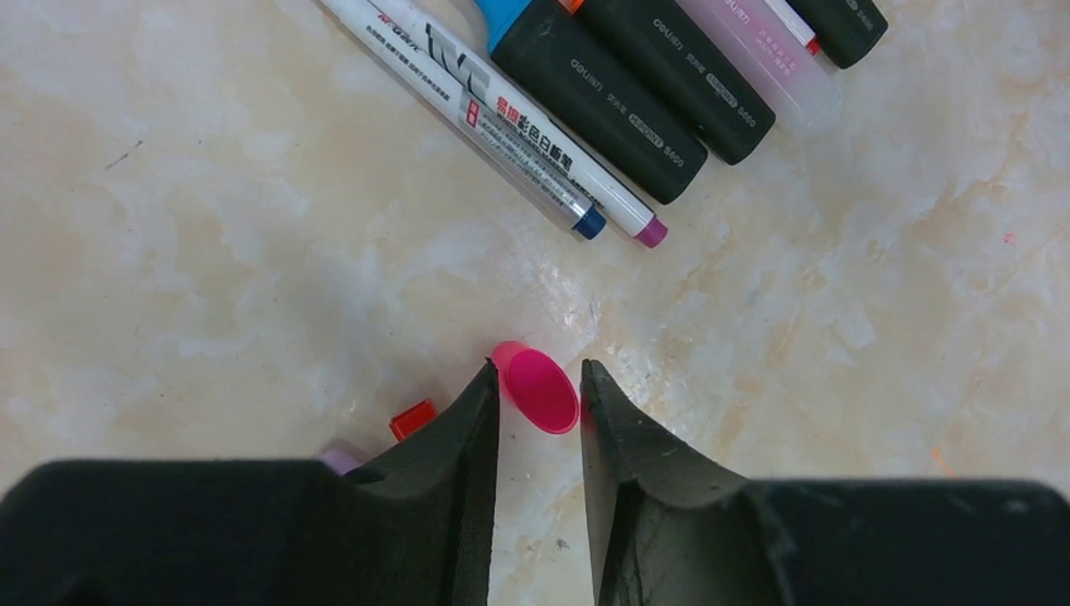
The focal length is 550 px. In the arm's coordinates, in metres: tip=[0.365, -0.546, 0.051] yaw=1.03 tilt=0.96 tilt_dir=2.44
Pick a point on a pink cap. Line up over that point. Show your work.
Pink cap: pixel (536, 385)
Where the gripper would land: (544, 373)
Gap right in the image ≈ -0.002 m
Gap up in the image ≈ -0.002 m
Image right, in the arm's axes = (cos(yaw), sin(yaw)) = (cos(1.03), sin(1.03)) = (0.515, 0.857)
Image up, in the arm's axes = (-sin(yaw), cos(yaw)) = (-0.857, 0.515)
Move = gap right × image right + gap up × image up = -0.002 × (0.515, 0.857) + (-0.002) × (-0.857, 0.515) = (0.001, -0.003) m
New position = tip + move = (0.365, -0.546) + (0.001, -0.003) = (0.366, -0.549) m
Length of the move = √(0.001² + (-0.003)²) = 0.003 m
Lined up to begin with (within 0.02 m)? 0.003 < 0.02, so yes
